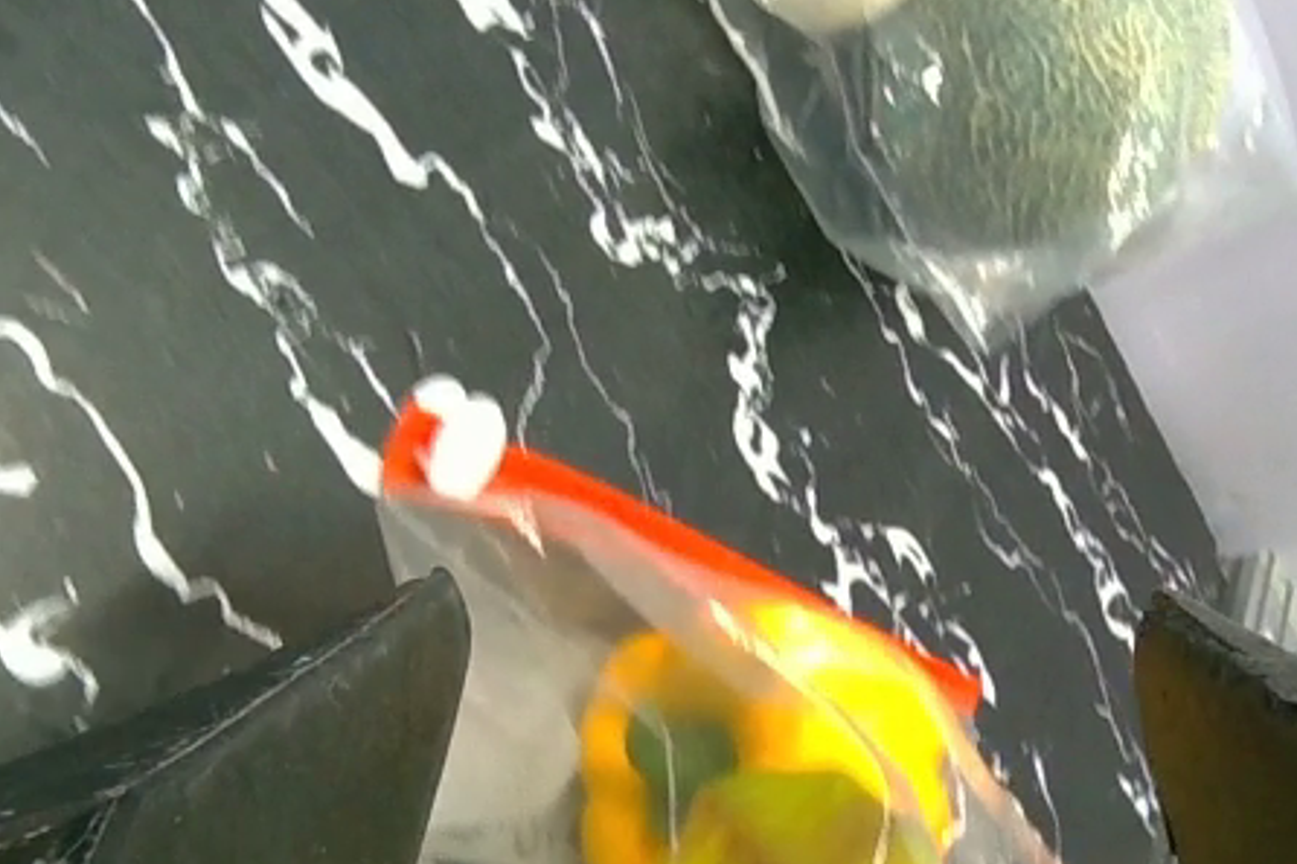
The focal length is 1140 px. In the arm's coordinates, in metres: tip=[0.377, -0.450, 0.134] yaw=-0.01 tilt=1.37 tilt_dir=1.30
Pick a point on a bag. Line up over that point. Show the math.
Bag: at (984, 16)
Where the gripper would land: (327, 701)
Error right in the image: about 0.123 m
Error up in the image: about 0.208 m
Image right, in the arm's axes = (cos(yaw), sin(yaw)) = (cos(-0.01), sin(-0.01)) = (1.000, -0.010)
Image up, in the arm's axes = (-sin(yaw), cos(yaw)) = (0.010, 1.000)
Move = error right * image right + error up * image up = 0.123 * (1.000, -0.010) + 0.208 * (0.010, 1.000) = (0.125, 0.207) m
Goal = tip + move = (0.377, -0.450) + (0.125, 0.207) = (0.502, -0.243) m
Length of the move = sqrt(0.125^2 + 0.207^2) = 0.242 m
Lined up to begin with (within 0.02 m)? 0.242 >= 0.02, so no
